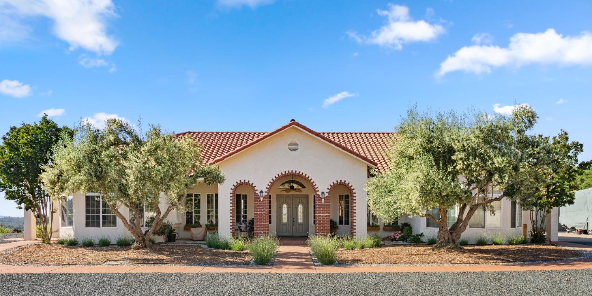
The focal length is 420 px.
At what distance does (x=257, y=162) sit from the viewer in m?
18.4

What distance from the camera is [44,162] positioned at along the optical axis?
1875 cm

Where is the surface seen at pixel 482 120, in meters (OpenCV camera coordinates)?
(6.27, -0.91, 14.15)

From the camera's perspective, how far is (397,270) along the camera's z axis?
39.7 feet

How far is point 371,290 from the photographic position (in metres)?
9.76

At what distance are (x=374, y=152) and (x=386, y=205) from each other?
6309 mm

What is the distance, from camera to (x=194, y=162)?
1582 cm

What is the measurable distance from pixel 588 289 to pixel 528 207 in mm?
4851

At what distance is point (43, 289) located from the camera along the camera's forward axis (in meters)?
9.87

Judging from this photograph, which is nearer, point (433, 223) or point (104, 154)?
point (104, 154)

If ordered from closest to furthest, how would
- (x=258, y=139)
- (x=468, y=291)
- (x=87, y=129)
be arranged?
(x=468, y=291)
(x=87, y=129)
(x=258, y=139)

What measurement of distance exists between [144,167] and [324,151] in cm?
777

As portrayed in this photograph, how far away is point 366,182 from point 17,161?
49.4 ft

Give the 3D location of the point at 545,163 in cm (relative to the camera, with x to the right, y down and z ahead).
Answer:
(824, 53, 1391)

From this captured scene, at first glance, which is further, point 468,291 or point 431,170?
point 431,170

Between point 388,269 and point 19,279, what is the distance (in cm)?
1005

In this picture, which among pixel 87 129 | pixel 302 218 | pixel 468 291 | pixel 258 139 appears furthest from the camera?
pixel 302 218

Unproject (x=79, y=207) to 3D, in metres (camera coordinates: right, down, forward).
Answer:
(-9.39, 2.56, 18.23)

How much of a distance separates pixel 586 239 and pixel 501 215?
869cm

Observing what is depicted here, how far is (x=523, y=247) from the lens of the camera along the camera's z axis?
17266mm

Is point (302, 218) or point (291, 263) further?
point (302, 218)

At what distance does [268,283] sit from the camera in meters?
10.4

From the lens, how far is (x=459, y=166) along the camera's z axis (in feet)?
44.3
